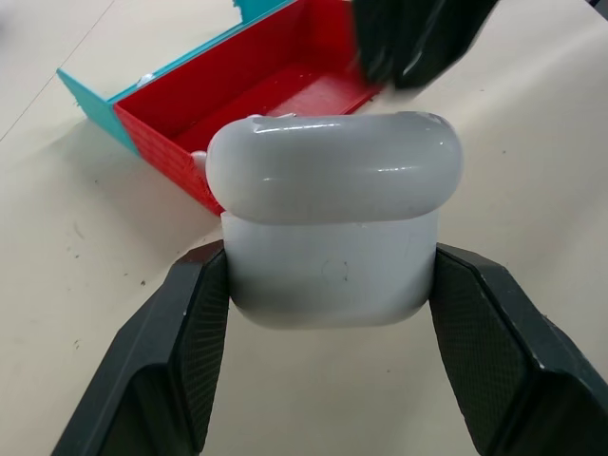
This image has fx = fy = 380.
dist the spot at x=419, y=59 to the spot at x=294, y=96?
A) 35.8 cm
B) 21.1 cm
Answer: B
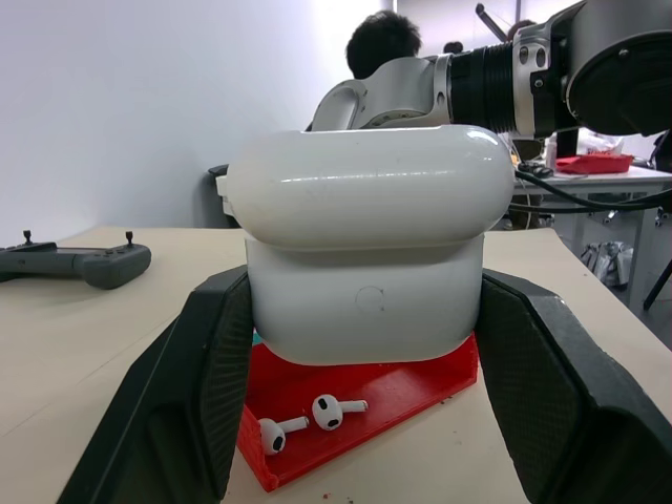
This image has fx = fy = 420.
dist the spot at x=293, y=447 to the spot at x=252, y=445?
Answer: 2.6 cm.
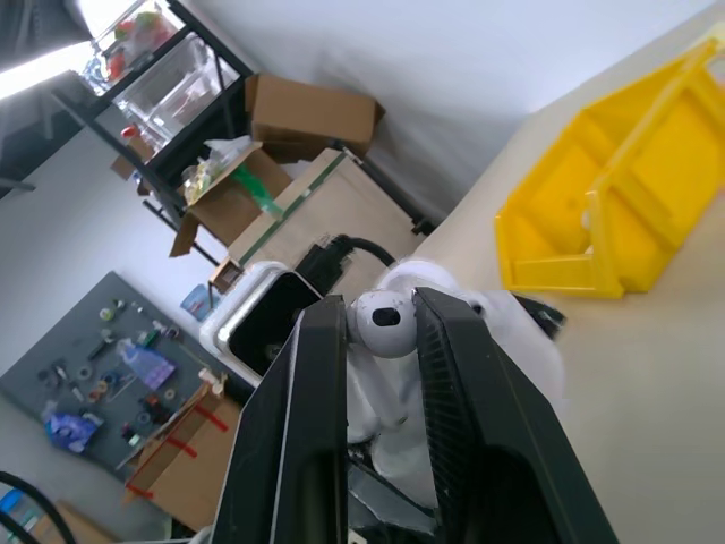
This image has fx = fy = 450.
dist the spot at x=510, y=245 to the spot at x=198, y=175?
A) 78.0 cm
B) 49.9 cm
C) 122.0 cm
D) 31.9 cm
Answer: A
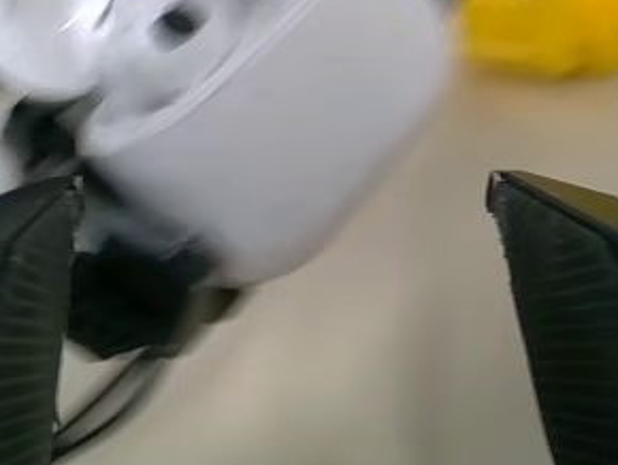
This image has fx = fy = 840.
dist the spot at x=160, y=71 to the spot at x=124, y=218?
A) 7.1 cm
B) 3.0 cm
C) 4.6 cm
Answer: B
